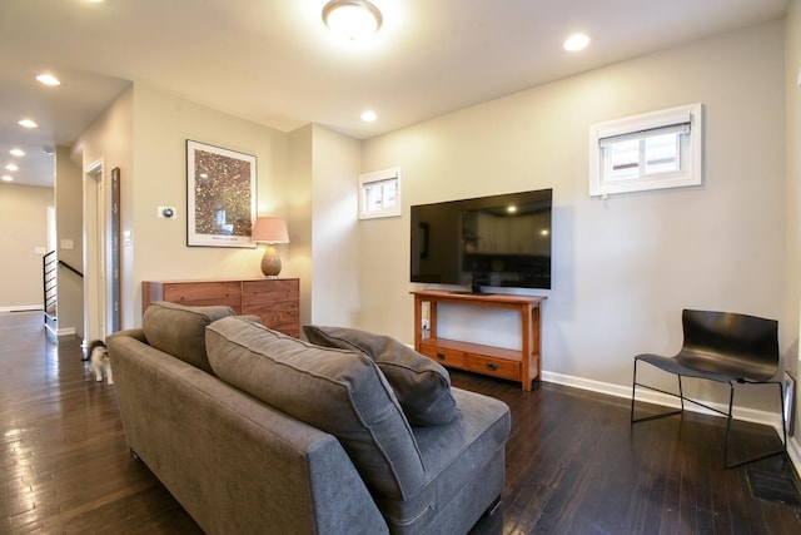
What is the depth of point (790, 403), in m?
2.023
